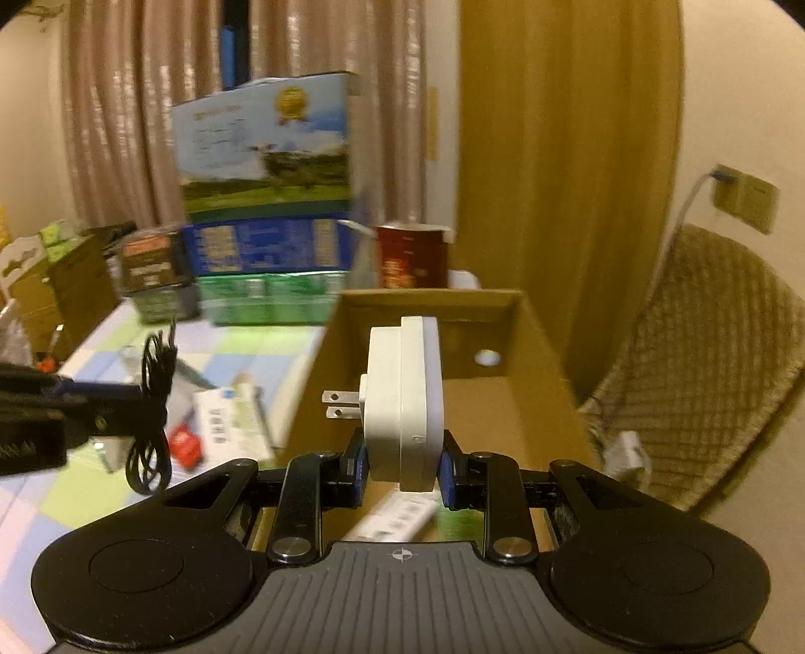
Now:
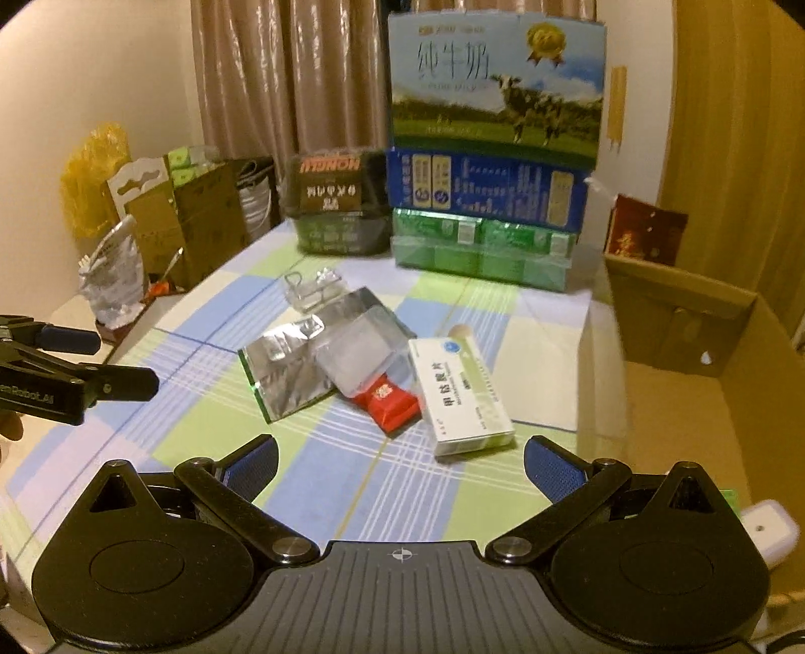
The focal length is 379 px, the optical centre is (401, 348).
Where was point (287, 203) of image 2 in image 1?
[121, 283]
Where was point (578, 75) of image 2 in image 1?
[323, 128]
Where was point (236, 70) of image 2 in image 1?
[99, 137]
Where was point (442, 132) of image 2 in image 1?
[222, 204]
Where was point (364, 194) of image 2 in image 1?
[176, 267]
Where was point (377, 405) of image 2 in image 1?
[177, 449]
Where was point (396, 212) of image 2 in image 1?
[199, 279]
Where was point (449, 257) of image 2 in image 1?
[248, 311]
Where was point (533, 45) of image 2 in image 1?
[280, 110]
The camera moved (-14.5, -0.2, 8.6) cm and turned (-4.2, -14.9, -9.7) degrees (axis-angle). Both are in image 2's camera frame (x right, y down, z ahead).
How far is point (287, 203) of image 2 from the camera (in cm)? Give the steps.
Match in image 1: (121, 283)
Lens distortion: too large to triangulate
Depth by eye ≈ 55.5 cm
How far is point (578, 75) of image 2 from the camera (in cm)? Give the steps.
Match in image 1: (323, 128)
Lens distortion: too large to triangulate
Depth by eye ≈ 31.2 cm
